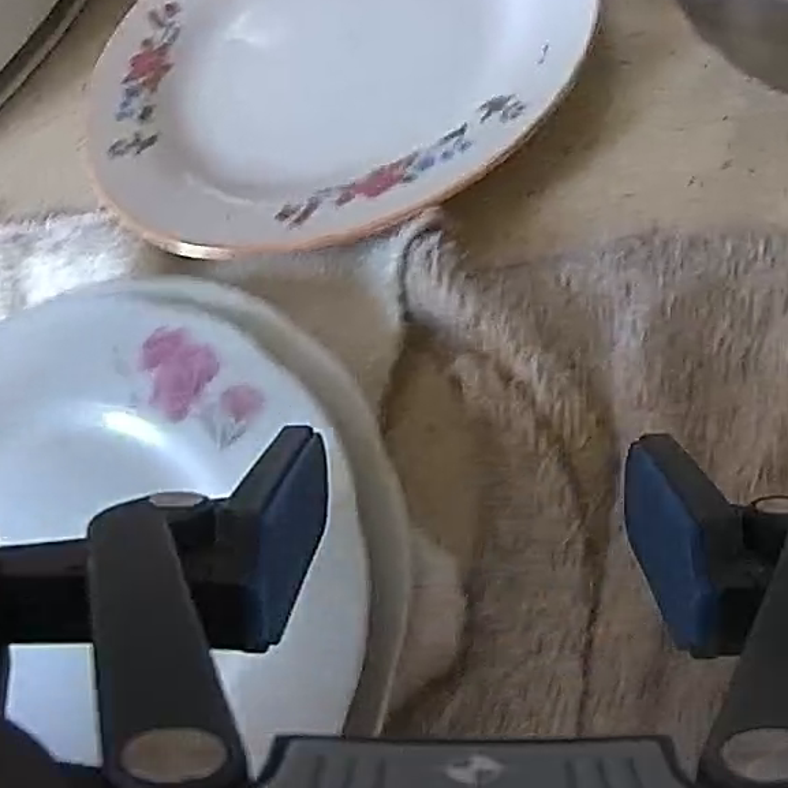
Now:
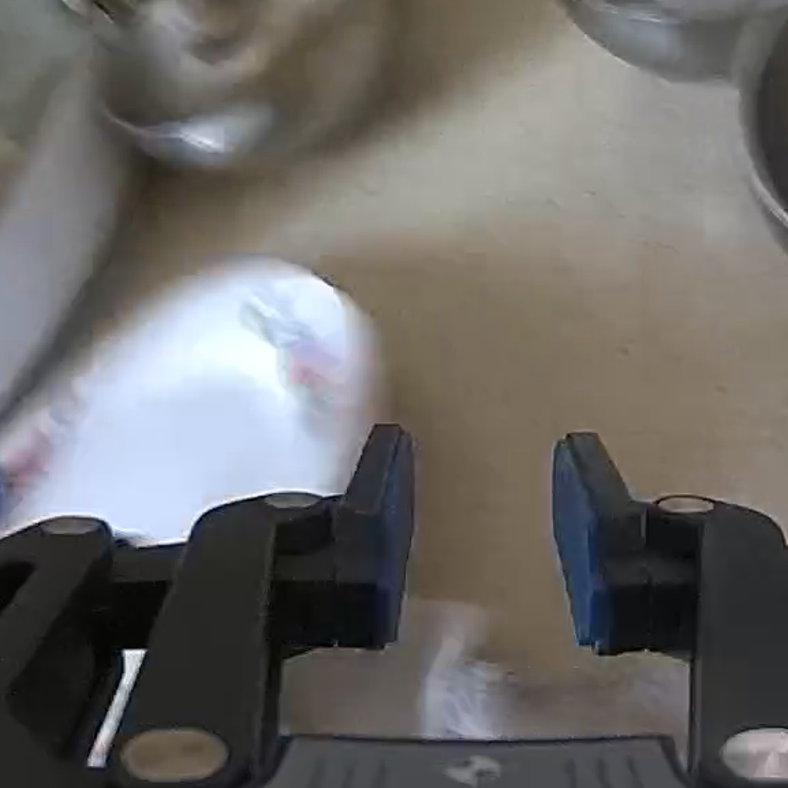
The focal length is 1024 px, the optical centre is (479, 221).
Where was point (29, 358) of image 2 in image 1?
[3, 63]
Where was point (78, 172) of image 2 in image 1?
out of view
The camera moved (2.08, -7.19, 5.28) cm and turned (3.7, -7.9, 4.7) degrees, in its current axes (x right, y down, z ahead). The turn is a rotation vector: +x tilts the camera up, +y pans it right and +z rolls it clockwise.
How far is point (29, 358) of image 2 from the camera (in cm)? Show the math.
Same point in image 1: (3, 63)
Lens distortion: too large to triangulate
Estimated depth ≈ 33.0 cm
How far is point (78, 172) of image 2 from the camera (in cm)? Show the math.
Same point in image 1: out of view, so can't triangulate
Estimated depth ≈ 34.8 cm
